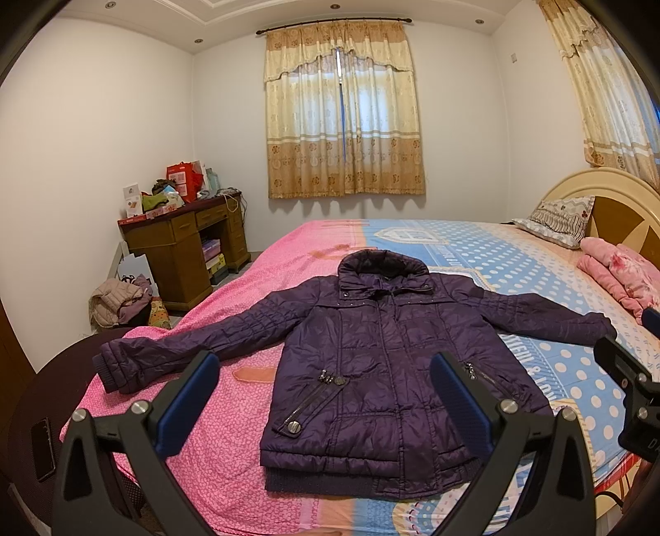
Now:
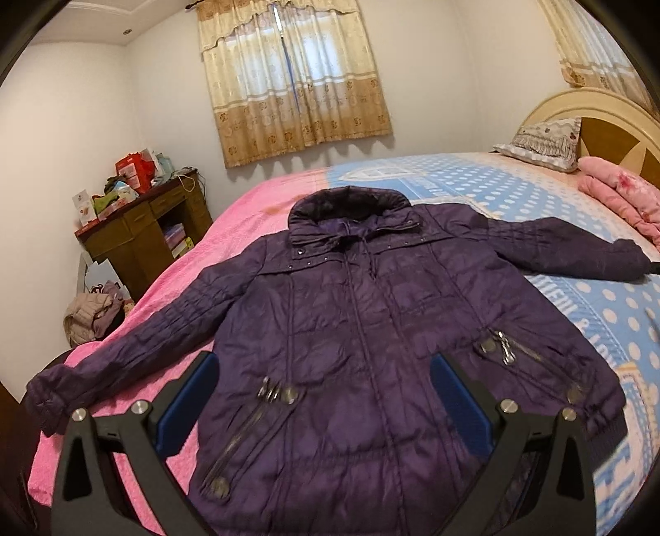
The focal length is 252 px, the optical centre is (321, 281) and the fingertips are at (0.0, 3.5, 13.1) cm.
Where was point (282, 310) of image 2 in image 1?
[335, 332]
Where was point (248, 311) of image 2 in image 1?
[311, 329]
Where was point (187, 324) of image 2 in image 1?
[264, 329]
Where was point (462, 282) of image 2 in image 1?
[453, 332]
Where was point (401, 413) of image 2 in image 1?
[405, 395]
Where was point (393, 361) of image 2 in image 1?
[403, 369]
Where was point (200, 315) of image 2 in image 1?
[274, 325]
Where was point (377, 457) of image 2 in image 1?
[390, 415]
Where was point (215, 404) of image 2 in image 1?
[288, 382]
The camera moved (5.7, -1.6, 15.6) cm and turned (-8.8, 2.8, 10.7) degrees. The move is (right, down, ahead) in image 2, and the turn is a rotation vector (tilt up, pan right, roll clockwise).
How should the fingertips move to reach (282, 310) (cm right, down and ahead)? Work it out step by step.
Match in image 1: (335, 332)
Lens distortion: small
Without the rotation = (335, 332) rotated by (8.8, -2.8, -10.7) degrees = (328, 291)
Parallax in x = 328 - 282 = 46 px
Pixels from centre = 328 - 321 = 7 px
Depth = (focal length × move right - pixels from centre × move ahead) / parallax = (252 × 5.7 - 7 × 15.6) / 46 = (1436.4 - 109.2) / 46 = 1327.2 / 46 = 28.9 cm
Right of the camera = (x - centre x) × depth / focal length = (282 - 321) × 28.9 / 252 = -4.5 cm
Down from the camera = (y - centre y) × depth / focal length = (310 - 281) × 28.9 / 252 = 3.3 cm
Offset = (right, down, depth) - fingertips = (-4.5, 3.3, 28.9) - (0.0, 3.5, 13.1) = (-4.5, -0.2, 15.8) cm
Is that point where the fingertips would close? no
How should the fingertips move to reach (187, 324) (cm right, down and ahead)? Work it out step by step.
Match in image 1: (264, 329)
Lens distortion: too large to triangulate
Estimated depth ≈ 28.2 cm
Right of the camera ≈ -17.0 cm
Down from the camera ≈ 5.4 cm
Offset = (right, down, depth) - fingertips = (-17.0, 5.4, 28.2) - (0.0, 3.5, 13.1) = (-17.0, 1.9, 15.1) cm
Is that point where the fingertips would close? no
